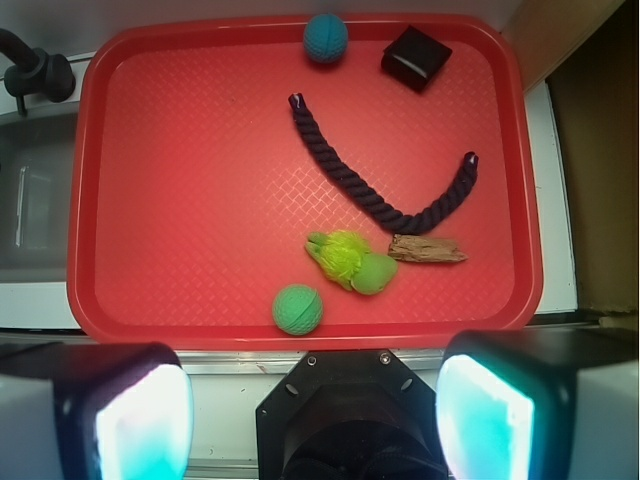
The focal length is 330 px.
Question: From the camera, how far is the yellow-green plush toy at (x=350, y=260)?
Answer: 26.8 cm.

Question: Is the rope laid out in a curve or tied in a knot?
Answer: Laid out in a curve

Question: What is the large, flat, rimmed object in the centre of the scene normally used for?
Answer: Carrying or holding items

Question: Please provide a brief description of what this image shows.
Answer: A red tray viewed from above holds two textured balls, a dark twisted rope, a small black box-like object, a piece of wood and a yellow-green toy, with parts of a robotic gripper visible at the bottom edge.

